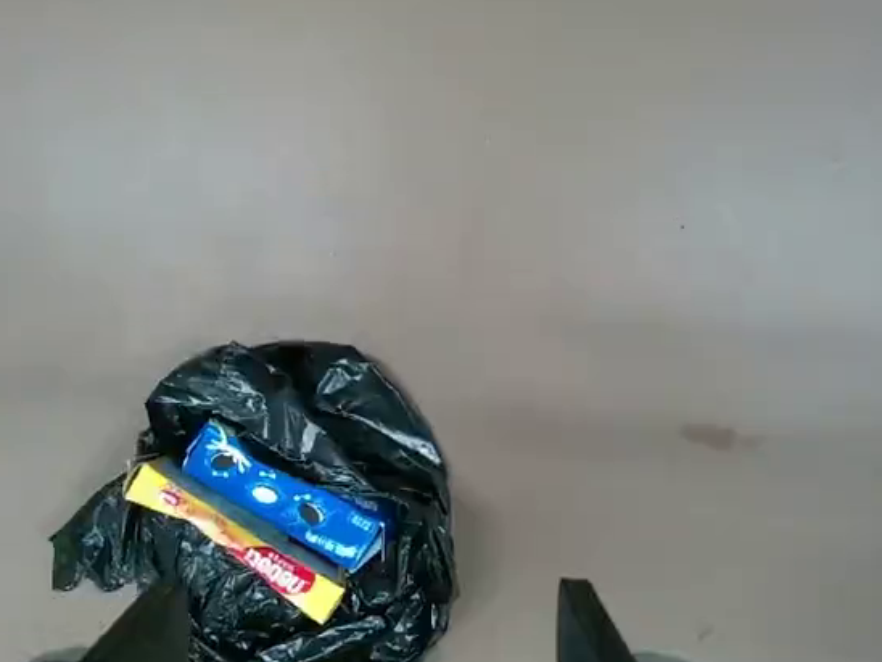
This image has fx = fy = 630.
Tell me the gap between the fingertips and the glossy black thin plastic bag located at [361, 458]. Tell me briefly. 14.5 in, roughly.
